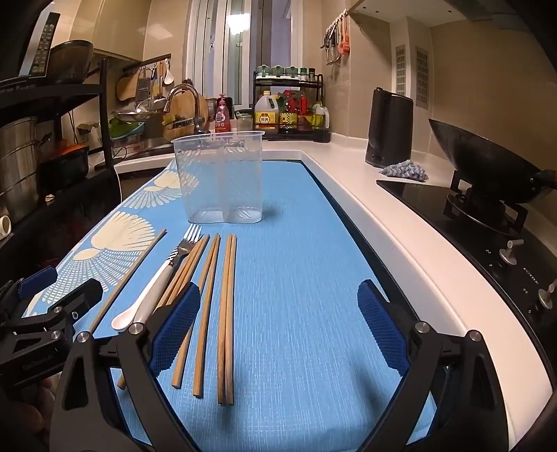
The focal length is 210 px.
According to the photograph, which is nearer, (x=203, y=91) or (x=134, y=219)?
(x=134, y=219)

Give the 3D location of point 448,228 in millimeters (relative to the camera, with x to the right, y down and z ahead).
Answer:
(264, 1, 253)

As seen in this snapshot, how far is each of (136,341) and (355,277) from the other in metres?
0.251

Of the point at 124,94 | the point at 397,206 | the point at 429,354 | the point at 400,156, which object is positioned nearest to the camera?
the point at 429,354

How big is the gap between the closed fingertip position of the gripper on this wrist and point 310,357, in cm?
9.0

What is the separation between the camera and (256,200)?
366 millimetres

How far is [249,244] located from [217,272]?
7.3 centimetres

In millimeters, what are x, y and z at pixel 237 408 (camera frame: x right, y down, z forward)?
(-31, 139, 119)

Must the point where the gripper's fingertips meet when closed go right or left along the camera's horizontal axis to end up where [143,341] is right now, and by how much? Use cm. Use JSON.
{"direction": "left", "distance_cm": 5.0}

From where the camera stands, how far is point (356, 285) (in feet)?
0.798

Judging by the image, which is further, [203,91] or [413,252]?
[203,91]

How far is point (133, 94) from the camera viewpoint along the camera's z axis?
0.986 meters

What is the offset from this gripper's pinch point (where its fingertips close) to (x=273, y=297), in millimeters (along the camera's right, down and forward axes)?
(-6, 40, 100)

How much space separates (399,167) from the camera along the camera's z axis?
540 millimetres

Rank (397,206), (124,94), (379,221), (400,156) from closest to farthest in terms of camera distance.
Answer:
(379,221) → (397,206) → (400,156) → (124,94)

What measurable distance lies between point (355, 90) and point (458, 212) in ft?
2.378

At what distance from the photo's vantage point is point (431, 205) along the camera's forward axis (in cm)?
32.8

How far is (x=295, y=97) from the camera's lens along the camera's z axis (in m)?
1.076

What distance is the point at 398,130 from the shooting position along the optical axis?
516mm

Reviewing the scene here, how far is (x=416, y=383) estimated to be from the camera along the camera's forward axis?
1.54 inches

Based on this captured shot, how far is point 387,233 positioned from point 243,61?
1.449 meters

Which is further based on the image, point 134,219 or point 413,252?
point 134,219

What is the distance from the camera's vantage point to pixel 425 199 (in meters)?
0.355

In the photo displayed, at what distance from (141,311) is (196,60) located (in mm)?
1578

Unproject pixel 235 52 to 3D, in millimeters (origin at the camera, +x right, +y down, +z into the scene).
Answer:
(-286, -1186, 1063)

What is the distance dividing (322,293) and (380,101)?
0.554m

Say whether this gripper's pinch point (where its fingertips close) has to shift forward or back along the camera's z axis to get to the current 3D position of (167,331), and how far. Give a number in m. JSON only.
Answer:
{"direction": "back", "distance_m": 0.062}
